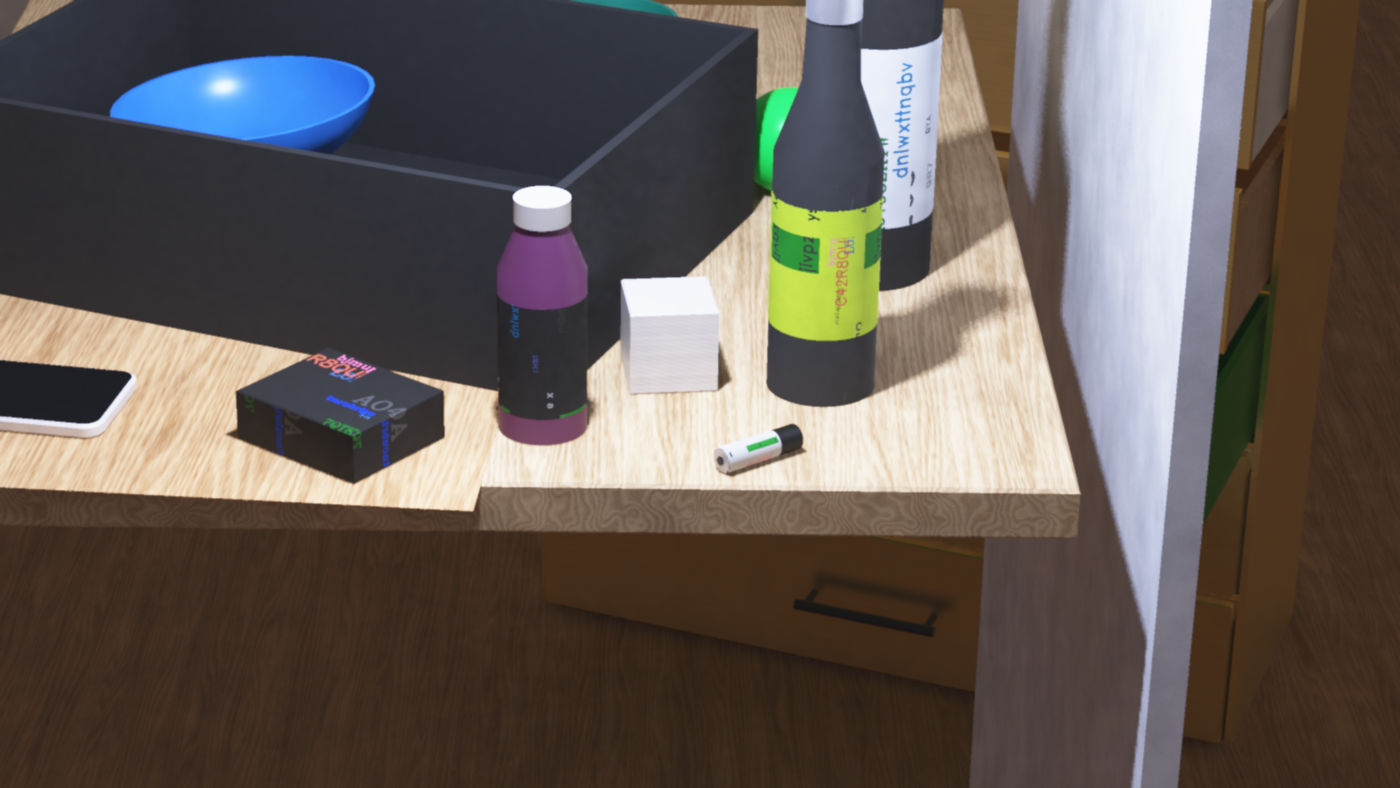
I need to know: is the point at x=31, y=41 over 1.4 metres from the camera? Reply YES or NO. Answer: YES.
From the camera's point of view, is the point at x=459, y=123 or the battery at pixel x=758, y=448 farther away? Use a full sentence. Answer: Of the pair the battery at pixel x=758, y=448 and the point at x=459, y=123, the one farther out is the point at x=459, y=123.
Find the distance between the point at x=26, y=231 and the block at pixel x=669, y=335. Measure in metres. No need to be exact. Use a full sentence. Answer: In the real scene, the point at x=26, y=231 and the block at pixel x=669, y=335 are separated by 0.4 metres, point to point.
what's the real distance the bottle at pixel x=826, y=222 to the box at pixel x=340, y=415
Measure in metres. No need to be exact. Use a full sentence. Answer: The estimated distance from the box at pixel x=340, y=415 to the bottle at pixel x=826, y=222 is 0.3 metres.
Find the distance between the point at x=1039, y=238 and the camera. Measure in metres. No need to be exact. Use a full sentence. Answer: Looking through the camera, the point at x=1039, y=238 is about 2.3 metres away.
